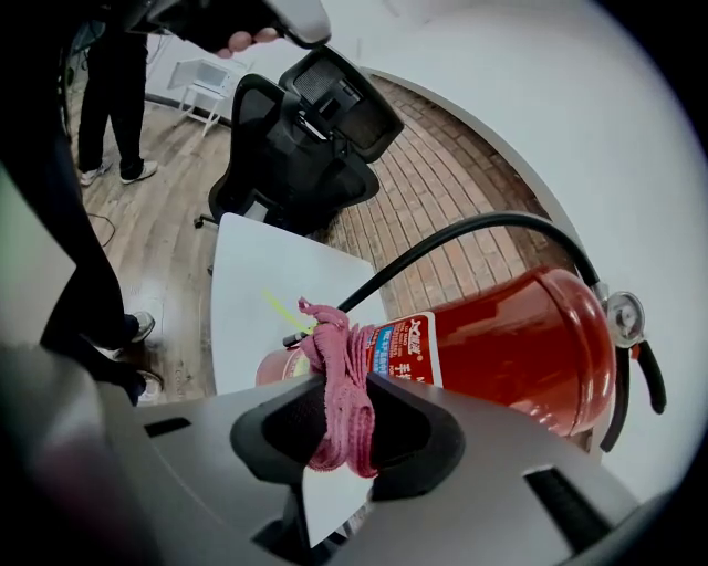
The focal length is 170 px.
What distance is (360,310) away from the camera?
574 millimetres

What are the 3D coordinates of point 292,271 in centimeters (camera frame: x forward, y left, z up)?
(41.5, 14.7, 5.6)

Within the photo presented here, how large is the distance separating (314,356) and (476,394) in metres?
0.10

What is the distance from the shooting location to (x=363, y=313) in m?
0.58

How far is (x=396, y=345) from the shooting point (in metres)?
0.12

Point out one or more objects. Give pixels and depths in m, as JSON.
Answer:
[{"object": "bunched pink cloth", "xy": [339, 397], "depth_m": 0.091}]

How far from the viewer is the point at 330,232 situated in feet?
3.25

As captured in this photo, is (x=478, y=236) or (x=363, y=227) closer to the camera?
(x=478, y=236)

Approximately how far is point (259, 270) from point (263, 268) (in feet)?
0.04

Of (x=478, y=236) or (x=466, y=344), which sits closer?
(x=466, y=344)

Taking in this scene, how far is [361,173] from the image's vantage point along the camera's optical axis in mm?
411

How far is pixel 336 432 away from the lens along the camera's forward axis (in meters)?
0.08

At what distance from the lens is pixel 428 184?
0.61 meters

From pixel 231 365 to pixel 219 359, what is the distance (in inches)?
0.93

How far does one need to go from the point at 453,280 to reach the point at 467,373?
56.3 centimetres

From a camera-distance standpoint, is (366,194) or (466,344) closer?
(466,344)

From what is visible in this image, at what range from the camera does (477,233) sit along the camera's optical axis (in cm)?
49.1

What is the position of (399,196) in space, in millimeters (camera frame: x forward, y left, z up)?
(703, -236, 457)
